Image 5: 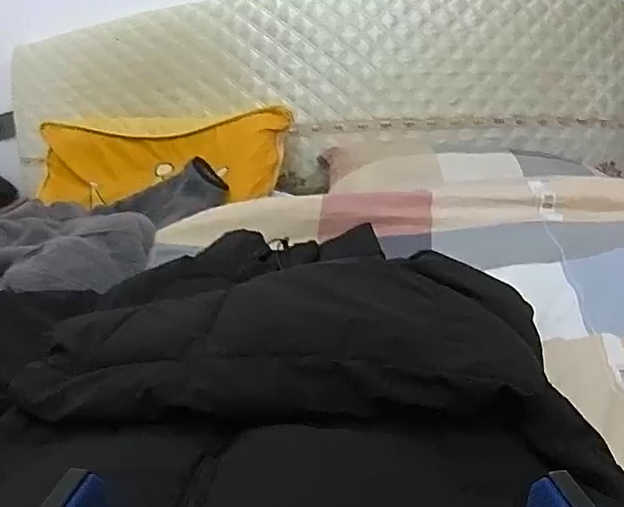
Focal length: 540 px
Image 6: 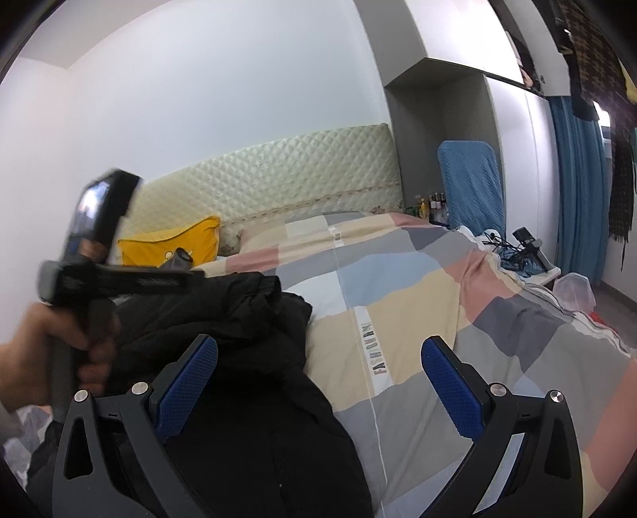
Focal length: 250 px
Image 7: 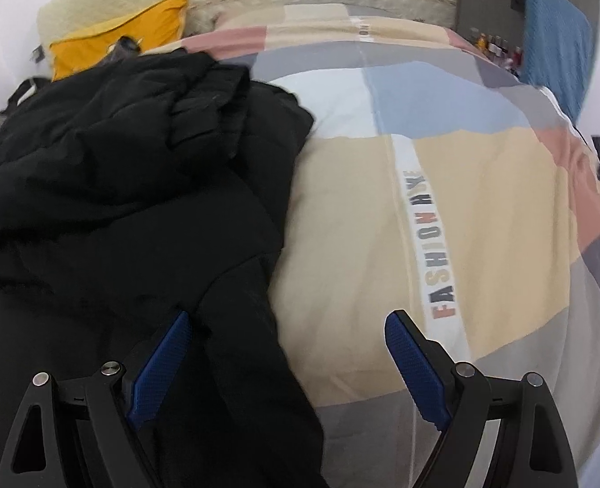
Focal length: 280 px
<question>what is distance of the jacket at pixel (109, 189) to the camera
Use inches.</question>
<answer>4.4 in</answer>
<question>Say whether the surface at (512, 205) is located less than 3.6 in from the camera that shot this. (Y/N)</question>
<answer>N</answer>
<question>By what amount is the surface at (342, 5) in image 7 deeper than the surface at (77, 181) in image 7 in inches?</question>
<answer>17.7 in</answer>
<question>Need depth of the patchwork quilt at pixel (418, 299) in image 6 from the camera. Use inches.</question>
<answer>18.3 in</answer>
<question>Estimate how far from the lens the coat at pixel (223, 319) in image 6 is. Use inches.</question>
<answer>13.2 in</answer>
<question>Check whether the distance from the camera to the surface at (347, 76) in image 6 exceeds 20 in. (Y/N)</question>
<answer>Y</answer>
